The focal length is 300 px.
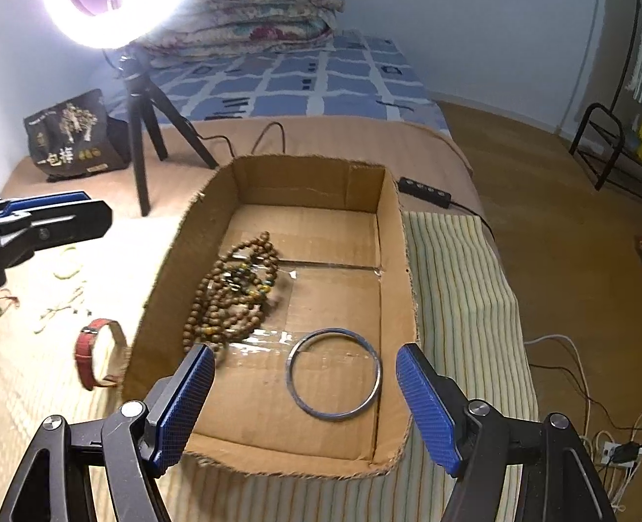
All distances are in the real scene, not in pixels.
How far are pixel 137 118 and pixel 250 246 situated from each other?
217mm

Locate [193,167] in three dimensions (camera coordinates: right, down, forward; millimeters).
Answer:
(-179, -133, 388)

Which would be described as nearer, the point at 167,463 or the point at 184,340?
the point at 167,463

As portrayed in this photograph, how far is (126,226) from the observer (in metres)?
0.31

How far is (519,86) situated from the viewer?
1.17 m

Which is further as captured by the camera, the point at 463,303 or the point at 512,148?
the point at 512,148

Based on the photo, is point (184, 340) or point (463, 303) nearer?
point (184, 340)

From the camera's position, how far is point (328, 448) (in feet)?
0.58

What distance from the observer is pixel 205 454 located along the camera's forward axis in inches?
4.88

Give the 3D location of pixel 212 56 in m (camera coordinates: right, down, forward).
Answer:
(-0.371, -0.725, 0.839)

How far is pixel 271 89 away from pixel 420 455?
0.71 m

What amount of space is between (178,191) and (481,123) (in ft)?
4.72

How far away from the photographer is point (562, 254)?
0.74 m

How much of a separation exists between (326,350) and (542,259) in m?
0.82

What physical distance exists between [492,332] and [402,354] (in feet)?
0.59

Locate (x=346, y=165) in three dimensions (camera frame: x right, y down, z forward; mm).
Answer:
(25, -91, 279)

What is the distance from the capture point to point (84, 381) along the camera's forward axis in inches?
6.41

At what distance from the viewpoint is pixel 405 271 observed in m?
0.20

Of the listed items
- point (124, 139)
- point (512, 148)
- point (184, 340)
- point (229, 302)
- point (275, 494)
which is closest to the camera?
point (275, 494)

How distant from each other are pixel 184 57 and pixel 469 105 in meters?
1.39

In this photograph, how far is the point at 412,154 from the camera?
40.9 cm

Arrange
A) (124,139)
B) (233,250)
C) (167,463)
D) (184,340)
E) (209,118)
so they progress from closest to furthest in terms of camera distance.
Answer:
(167,463), (184,340), (233,250), (124,139), (209,118)

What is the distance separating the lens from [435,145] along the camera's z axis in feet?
1.42
